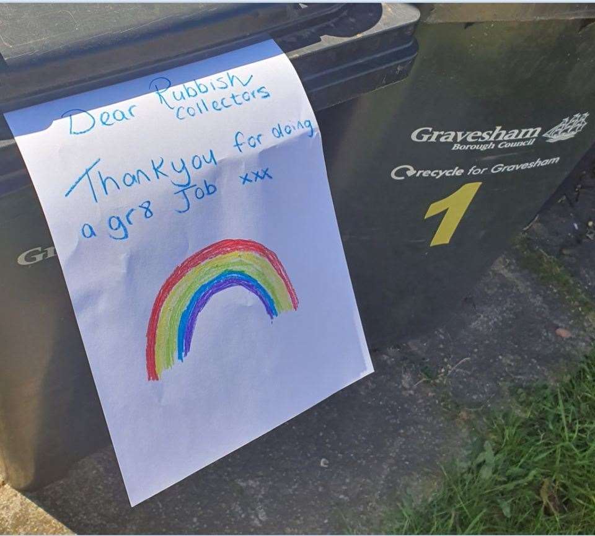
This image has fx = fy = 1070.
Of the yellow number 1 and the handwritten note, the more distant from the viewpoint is the yellow number 1.
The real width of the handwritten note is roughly 19 centimetres.
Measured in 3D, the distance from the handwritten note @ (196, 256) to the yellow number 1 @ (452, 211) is 31 centimetres.
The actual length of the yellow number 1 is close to 7 centimetres.
